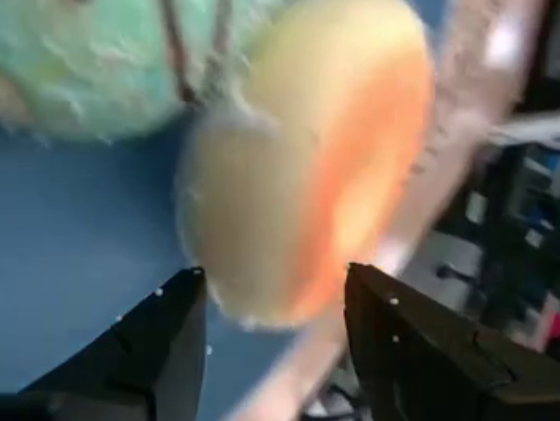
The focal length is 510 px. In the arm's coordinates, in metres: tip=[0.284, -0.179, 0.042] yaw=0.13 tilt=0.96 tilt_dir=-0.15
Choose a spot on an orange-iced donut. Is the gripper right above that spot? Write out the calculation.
Orange-iced donut: pixel (307, 154)
Where the gripper would land: (254, 270)
Error right in the image: about 0.010 m
Error up in the image: about 0.026 m
Image right, in the arm's axes = (cos(yaw), sin(yaw)) = (cos(0.13), sin(0.13)) = (0.992, 0.130)
Image up, in the arm's axes = (-sin(yaw), cos(yaw)) = (-0.130, 0.992)
Move = error right * image right + error up * image up = 0.010 * (0.992, 0.130) + 0.026 * (-0.130, 0.992) = (0.007, 0.027) m
Target = tip + move = (0.284, -0.179) + (0.007, 0.027) = (0.291, -0.152) m
Distance to move = sqrt(0.007^2 + 0.027^2) = 0.028 m
Lined up (within 0.02 m)? 0.028 >= 0.02, so no
